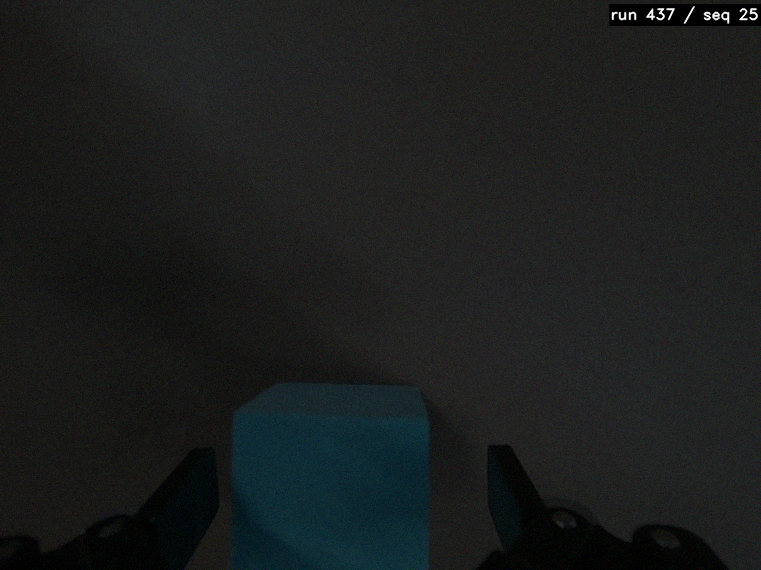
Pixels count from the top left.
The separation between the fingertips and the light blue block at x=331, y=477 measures 3.1cm.
